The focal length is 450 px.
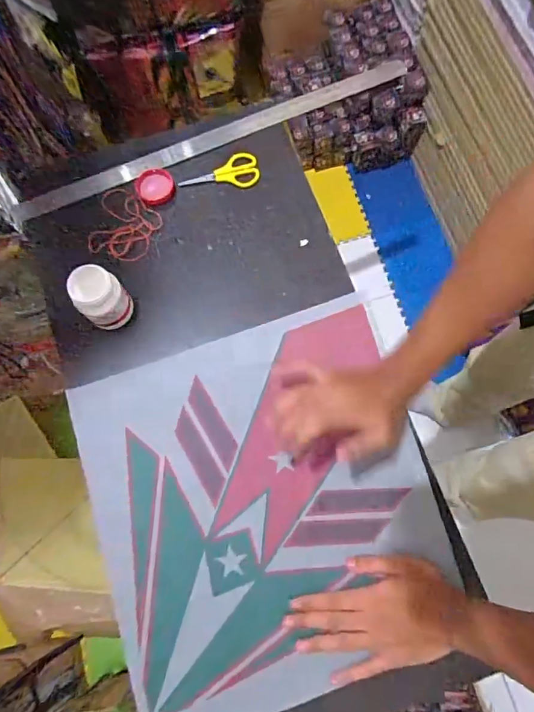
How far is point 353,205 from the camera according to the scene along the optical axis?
1454mm

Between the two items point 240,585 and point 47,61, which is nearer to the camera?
point 240,585

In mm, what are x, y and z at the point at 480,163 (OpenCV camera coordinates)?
(542, -490, 1136)

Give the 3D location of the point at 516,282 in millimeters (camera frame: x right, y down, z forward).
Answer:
(224, -66, 402)

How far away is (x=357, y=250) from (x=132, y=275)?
3.113 ft

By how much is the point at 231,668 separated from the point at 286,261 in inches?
19.30

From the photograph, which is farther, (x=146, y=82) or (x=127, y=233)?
(x=146, y=82)

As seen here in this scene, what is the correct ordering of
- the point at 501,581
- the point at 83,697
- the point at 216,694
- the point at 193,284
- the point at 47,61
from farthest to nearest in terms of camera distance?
the point at 501,581 → the point at 47,61 → the point at 83,697 → the point at 193,284 → the point at 216,694

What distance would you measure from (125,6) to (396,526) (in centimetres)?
127.2

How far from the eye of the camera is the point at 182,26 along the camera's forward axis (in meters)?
1.159

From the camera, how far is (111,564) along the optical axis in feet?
1.744

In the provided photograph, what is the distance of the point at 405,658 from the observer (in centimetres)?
47.2

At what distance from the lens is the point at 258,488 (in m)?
0.539

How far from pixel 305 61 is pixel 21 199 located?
116.3 centimetres

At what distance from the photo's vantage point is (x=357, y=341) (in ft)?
1.902

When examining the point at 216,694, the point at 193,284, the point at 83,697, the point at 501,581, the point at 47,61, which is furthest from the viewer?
the point at 501,581

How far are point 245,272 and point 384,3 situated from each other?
116.9 cm

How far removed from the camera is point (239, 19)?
4.023 feet

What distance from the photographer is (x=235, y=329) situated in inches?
23.61

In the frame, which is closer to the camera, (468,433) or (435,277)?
(468,433)

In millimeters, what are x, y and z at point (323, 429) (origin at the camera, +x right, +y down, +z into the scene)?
(58, 75, 457)

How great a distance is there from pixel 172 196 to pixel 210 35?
85.8 cm

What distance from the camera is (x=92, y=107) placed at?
4.127ft
